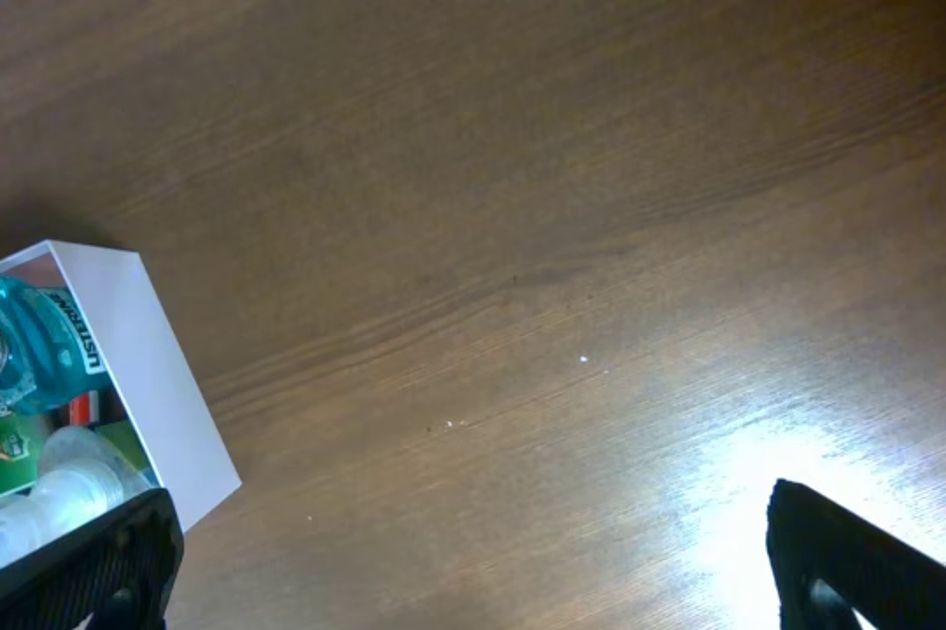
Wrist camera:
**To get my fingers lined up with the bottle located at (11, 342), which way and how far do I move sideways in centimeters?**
Left: 22.4 cm.

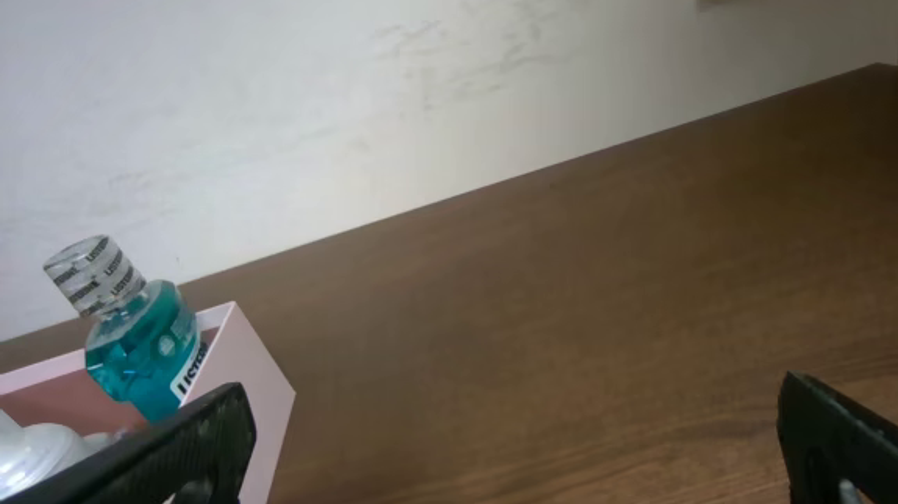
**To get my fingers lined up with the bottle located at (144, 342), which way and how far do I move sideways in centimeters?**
Left: 18.5 cm.

